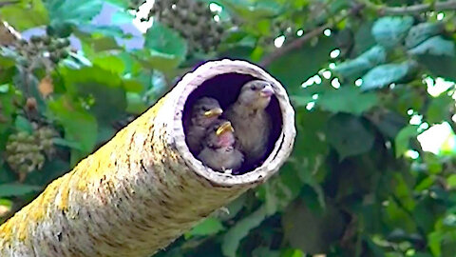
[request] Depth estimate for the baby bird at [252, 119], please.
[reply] 1.30 meters.
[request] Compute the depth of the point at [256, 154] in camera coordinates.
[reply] 1.28 meters.
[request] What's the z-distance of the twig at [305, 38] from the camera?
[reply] 1.94 meters.
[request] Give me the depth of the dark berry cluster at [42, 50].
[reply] 1.85 meters.
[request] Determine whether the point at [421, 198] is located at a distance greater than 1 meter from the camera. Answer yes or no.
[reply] Yes.
